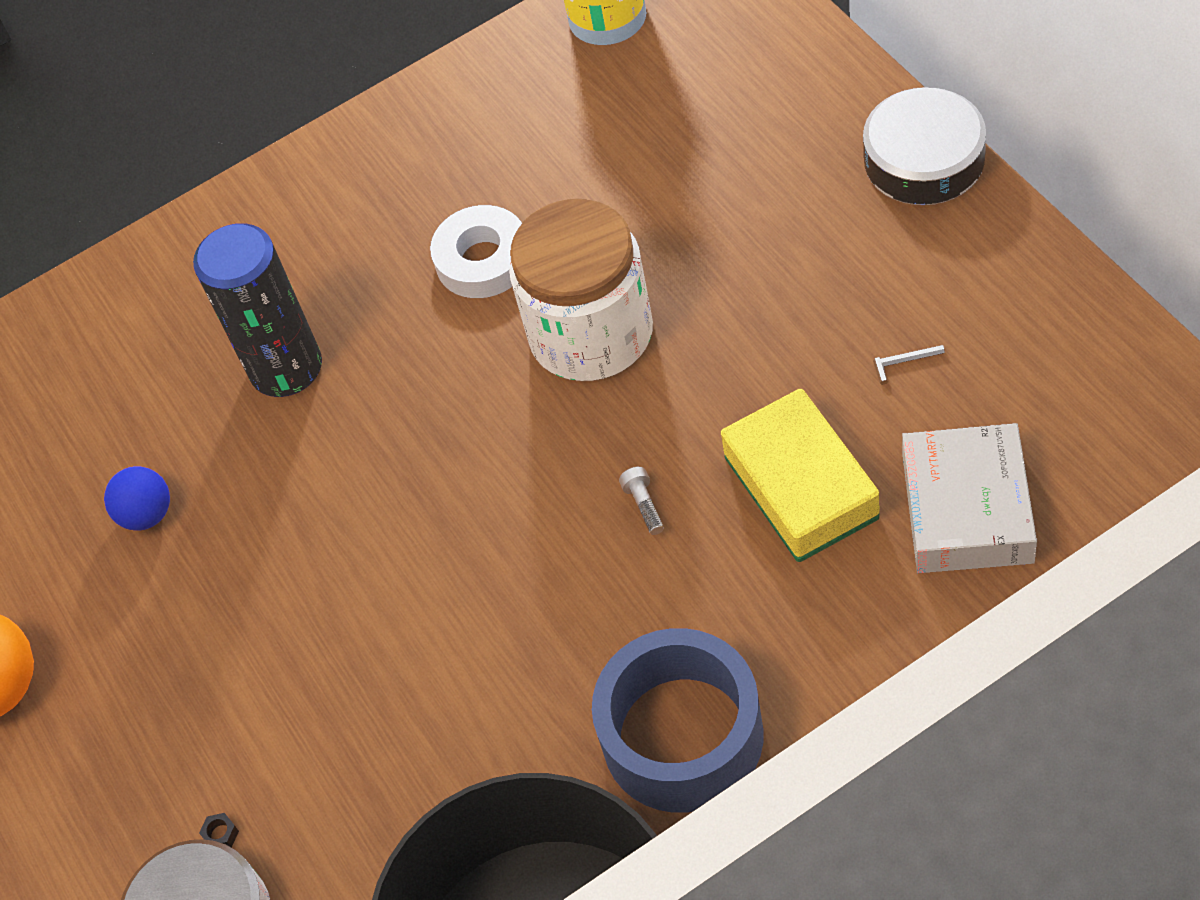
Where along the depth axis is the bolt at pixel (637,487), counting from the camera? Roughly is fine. 4 feet
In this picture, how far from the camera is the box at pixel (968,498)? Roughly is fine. 4 feet
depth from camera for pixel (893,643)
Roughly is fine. 4 feet
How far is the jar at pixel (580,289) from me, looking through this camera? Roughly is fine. 4 feet
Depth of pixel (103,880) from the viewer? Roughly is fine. 4 feet
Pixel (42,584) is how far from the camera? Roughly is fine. 4 feet
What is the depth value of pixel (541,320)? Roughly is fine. 4 feet
